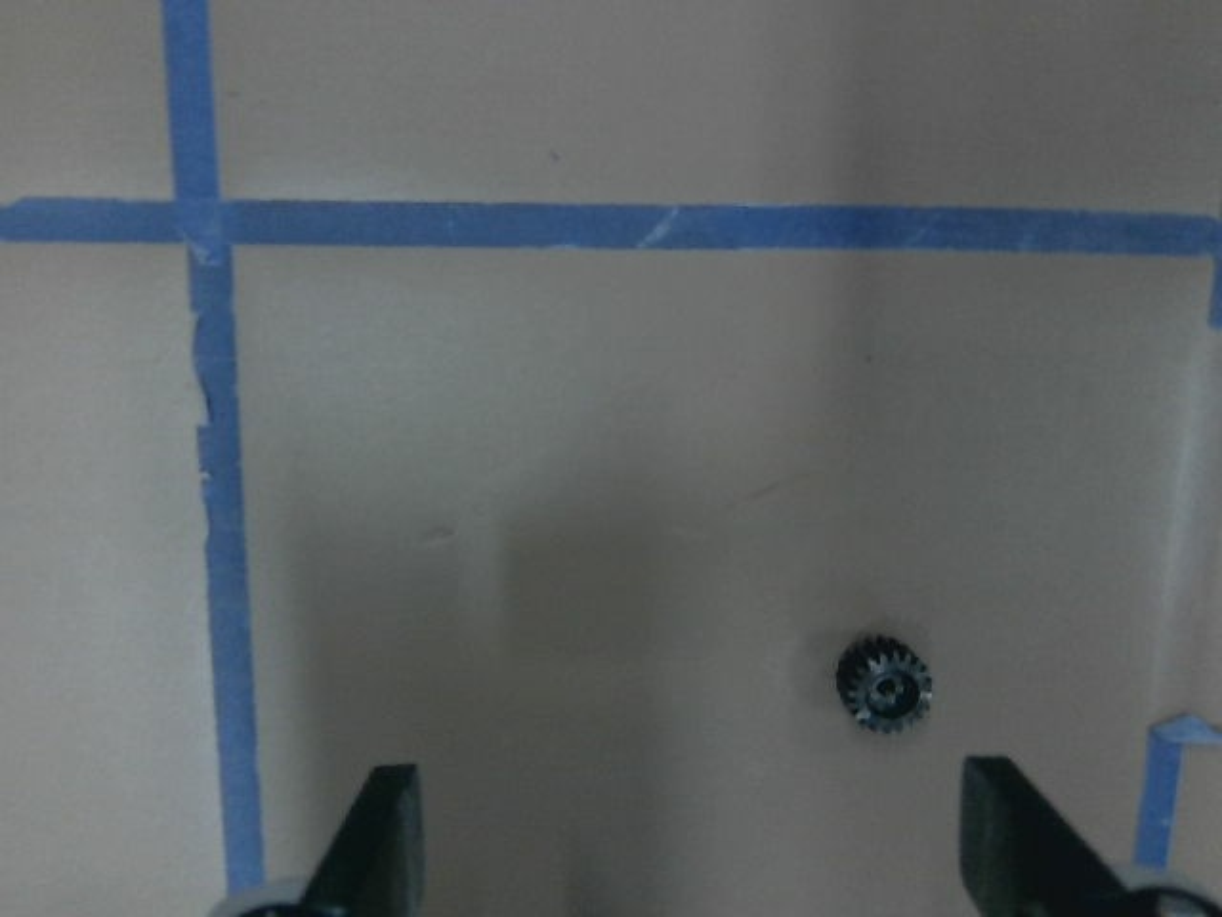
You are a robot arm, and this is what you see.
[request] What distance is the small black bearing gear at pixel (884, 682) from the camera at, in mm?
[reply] Roughly 222 mm.
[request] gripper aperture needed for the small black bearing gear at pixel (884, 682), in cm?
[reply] Roughly 2.2 cm.
